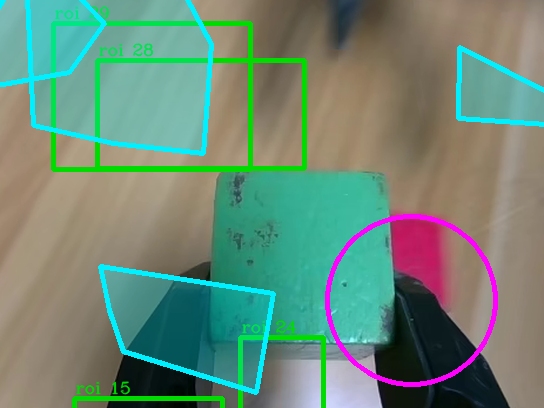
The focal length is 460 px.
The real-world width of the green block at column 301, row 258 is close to 1.6 inches.
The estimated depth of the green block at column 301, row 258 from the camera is 4.0 inches.
